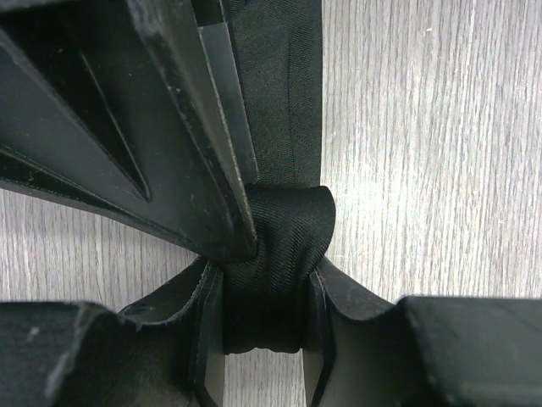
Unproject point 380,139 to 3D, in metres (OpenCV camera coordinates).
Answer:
(0.049, -0.029, 0.149)

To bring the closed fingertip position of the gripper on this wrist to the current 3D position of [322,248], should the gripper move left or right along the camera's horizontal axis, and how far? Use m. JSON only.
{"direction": "right", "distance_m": 0.019}

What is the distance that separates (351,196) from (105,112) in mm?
111

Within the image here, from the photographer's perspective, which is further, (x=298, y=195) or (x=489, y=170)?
(x=489, y=170)

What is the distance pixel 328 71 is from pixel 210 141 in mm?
100

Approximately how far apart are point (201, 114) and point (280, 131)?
3.29 inches

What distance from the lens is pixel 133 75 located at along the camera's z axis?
60mm

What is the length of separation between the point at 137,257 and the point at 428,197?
0.450ft

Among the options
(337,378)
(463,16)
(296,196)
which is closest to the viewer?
(337,378)

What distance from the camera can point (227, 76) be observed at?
108 mm

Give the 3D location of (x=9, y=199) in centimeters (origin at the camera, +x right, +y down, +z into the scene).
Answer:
(-12.2, -0.3, 15.3)

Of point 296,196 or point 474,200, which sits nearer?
point 296,196

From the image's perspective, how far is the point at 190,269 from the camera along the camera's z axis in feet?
0.343

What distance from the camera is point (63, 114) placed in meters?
0.064

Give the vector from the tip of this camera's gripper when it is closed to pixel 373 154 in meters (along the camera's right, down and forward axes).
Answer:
(0.049, -0.041, 0.000)

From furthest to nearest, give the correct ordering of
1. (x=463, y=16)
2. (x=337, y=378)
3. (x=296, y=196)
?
(x=463, y=16) → (x=296, y=196) → (x=337, y=378)

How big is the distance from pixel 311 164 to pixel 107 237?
0.100 m

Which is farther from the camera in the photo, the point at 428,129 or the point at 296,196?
the point at 428,129

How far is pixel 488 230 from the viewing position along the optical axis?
0.151 m

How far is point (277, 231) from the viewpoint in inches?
4.01

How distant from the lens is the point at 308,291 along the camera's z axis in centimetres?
11.2

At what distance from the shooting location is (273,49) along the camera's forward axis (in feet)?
0.465

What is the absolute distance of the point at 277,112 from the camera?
14.3 cm

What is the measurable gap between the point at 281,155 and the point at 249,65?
0.042 m

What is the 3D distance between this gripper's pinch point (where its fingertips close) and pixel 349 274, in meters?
0.042

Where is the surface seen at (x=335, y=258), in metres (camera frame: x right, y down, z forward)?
(0.029, 0.024, 0.153)

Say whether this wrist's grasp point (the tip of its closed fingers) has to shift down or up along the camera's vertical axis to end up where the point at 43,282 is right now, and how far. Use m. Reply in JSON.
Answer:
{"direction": "down", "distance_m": 0.018}
